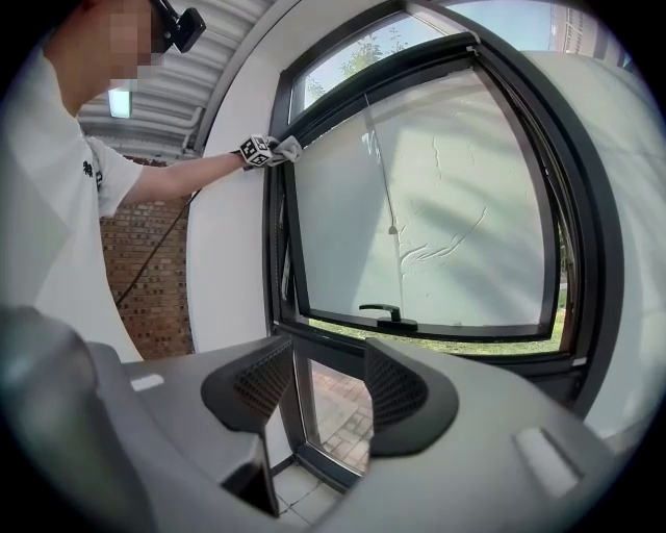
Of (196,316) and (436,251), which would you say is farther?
(196,316)

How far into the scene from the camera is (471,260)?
29.0 centimetres

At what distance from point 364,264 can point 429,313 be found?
8.92 inches

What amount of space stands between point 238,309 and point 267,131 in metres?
0.828

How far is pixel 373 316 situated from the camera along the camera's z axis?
1.481ft

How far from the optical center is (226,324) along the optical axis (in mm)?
453

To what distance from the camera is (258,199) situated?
0.580 m

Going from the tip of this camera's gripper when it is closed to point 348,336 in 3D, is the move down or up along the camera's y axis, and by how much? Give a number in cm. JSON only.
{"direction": "down", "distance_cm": 13.7}

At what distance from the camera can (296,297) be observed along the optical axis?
2.021 feet

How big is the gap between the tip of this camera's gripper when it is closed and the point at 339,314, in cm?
44.5

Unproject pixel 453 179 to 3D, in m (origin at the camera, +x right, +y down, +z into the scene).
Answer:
(0.288, -0.199, 0.293)

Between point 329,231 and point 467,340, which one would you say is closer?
point 467,340

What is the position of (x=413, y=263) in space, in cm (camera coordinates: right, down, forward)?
(21.1, 0.2, 38.0)

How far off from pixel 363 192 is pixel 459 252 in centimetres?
31.0

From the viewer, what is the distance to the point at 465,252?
11.73 inches

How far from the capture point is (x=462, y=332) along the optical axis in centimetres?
28.4

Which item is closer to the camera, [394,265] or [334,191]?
[394,265]

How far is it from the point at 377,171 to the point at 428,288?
35.5 cm

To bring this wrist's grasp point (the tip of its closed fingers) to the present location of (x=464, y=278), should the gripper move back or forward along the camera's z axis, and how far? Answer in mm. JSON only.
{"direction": "forward", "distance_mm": 196}

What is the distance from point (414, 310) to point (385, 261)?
0.156 m

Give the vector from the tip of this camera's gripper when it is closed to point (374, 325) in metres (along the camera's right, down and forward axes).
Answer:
(0.126, 0.123, 0.312)

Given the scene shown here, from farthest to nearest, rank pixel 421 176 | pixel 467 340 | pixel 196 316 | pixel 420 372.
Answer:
1. pixel 196 316
2. pixel 421 176
3. pixel 467 340
4. pixel 420 372

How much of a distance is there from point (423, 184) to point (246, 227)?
588 mm

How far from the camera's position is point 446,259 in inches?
12.86

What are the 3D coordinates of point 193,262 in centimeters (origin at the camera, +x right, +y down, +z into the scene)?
(-43.1, -0.1, 39.6)

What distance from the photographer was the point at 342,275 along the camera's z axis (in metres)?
0.524

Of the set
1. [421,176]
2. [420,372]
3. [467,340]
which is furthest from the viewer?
[421,176]
